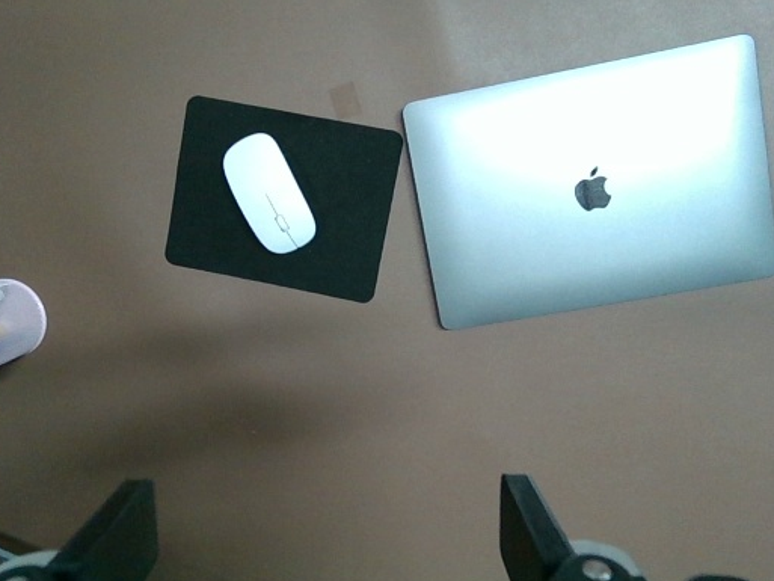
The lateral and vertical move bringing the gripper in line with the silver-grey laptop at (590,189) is 206 millimeters to the right and 101 millimeters up.
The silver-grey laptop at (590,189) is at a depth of 516 millimeters.
